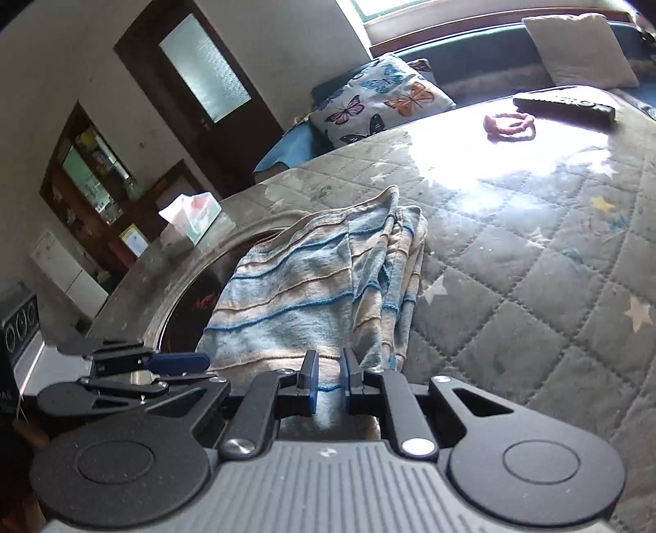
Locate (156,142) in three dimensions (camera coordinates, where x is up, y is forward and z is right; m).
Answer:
(1.260, 2.195, -1.524)

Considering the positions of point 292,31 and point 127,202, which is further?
point 127,202

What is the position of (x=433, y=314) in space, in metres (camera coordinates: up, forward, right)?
(-0.020, 0.190, 0.069)

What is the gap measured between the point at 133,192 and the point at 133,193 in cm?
1.1

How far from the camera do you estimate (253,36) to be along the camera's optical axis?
1.45m

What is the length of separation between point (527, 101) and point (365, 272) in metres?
0.38

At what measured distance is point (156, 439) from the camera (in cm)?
5.2

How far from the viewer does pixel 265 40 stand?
1466 millimetres

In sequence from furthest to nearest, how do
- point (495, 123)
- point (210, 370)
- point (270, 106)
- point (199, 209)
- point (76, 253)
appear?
point (76, 253)
point (270, 106)
point (199, 209)
point (495, 123)
point (210, 370)

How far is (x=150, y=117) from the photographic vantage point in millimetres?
2006

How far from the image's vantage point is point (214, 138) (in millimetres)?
2299

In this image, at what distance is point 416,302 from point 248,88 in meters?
2.16

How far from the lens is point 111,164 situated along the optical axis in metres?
2.67

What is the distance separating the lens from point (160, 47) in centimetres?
174.4

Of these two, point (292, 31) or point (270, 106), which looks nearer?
point (292, 31)

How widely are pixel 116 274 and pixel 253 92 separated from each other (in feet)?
11.16

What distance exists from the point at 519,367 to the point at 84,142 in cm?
397.6

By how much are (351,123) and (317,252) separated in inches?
51.25

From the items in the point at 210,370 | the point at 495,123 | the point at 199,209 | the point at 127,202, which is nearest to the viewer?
the point at 210,370

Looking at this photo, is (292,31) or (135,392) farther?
(292,31)

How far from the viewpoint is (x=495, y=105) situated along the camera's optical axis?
0.37 metres

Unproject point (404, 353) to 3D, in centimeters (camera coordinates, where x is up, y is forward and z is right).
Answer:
(-4.2, 17.8, 4.6)

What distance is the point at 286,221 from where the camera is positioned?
409 mm
